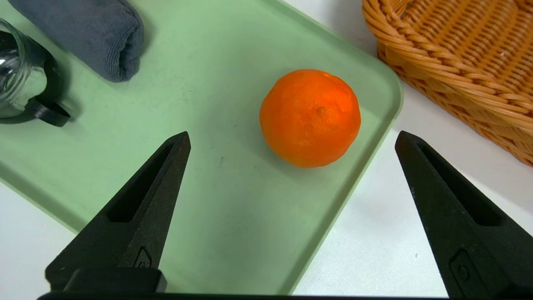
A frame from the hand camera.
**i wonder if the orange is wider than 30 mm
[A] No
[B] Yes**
[B] Yes

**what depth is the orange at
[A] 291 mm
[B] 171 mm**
[B] 171 mm

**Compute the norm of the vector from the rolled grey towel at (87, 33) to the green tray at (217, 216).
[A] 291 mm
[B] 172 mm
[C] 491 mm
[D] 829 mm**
[B] 172 mm

